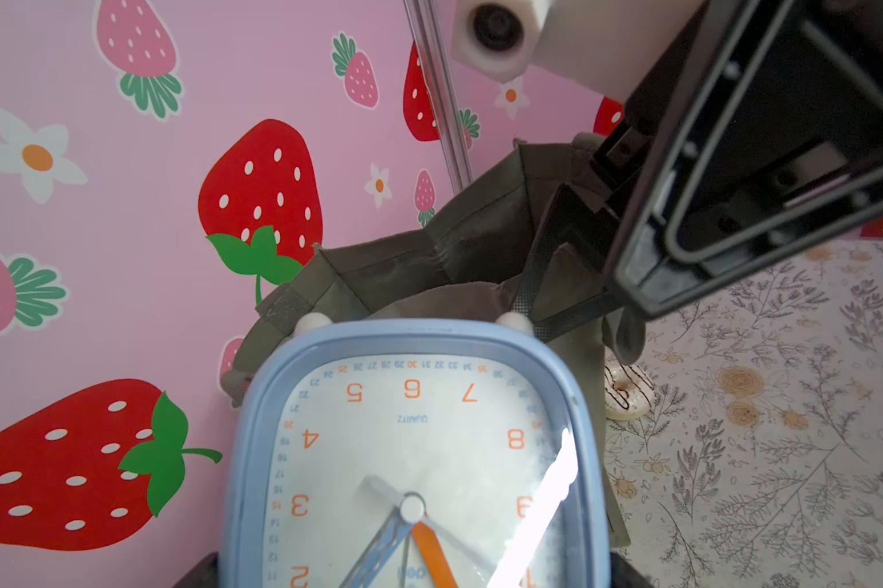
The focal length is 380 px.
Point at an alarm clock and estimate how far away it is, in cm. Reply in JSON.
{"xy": [416, 541], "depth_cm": 8.3}
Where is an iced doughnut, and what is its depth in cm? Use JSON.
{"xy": [630, 389], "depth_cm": 42.6}
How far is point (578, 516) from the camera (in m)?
0.083
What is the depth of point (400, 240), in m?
0.329
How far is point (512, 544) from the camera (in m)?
0.083
